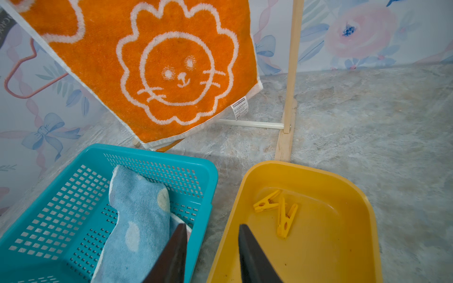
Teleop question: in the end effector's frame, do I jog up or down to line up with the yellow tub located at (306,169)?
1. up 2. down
2. down
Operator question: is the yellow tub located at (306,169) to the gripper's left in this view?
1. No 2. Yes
1. No
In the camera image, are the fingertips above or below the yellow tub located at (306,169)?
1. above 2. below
2. below
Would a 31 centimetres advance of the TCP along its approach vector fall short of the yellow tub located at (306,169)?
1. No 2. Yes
1. No
